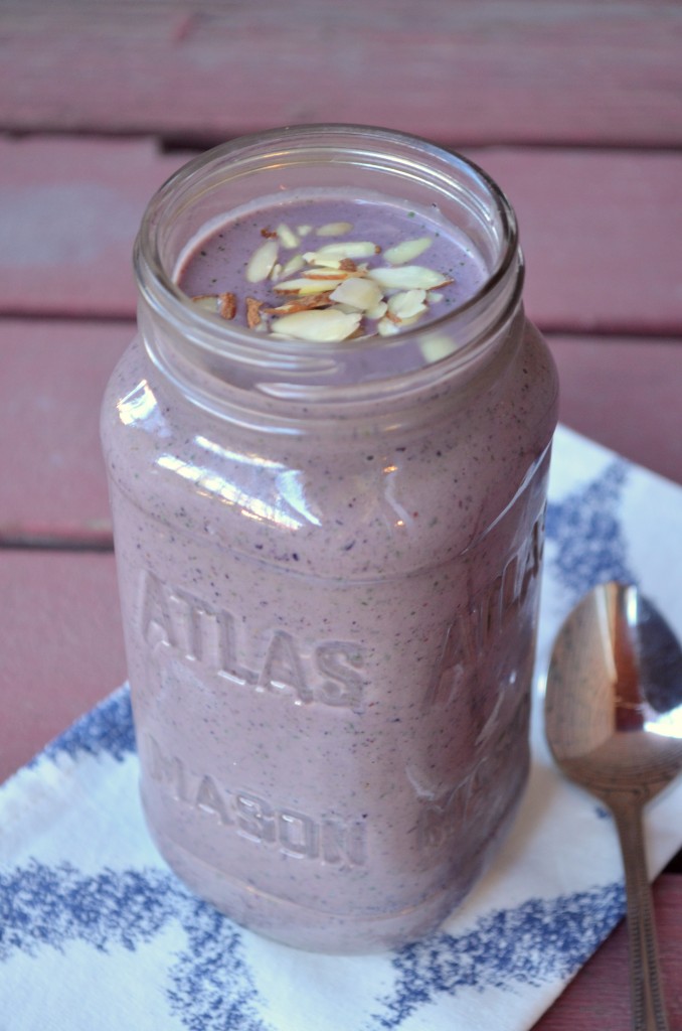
Input: If I'm looking through this camera, how far away is the jar rim?
(1) 58.9 cm
(2) 21.8 cm
(3) 35.8 cm
(4) 13.3 cm
Output: 3
Input: Determine whether the glass mason jar is positioned farther from the camera than the surface at (151,878).
(1) Yes
(2) No
Output: 2
Input: Tell me whether the surface at (405,471) is closer to the camera than the surface at (161,811).
(1) Yes
(2) No
Output: 1
Input: Tell me the distance from the viewpoint to the sliced almond at pixel (317,325).
(1) 38.3 cm
(2) 20.8 cm
Output: 1
Input: Please determine how far apart the jar rim at pixel (304,351) and the glass mason jar at pixel (331,565) are.
(1) 5.9 cm
(2) 1.9 cm
(3) 4.1 cm
(4) 2.8 cm
Output: 3
Input: What distance is the surface at (658,790) from the camera at?
(1) 22.1 cm
(2) 47.2 cm
Output: 2
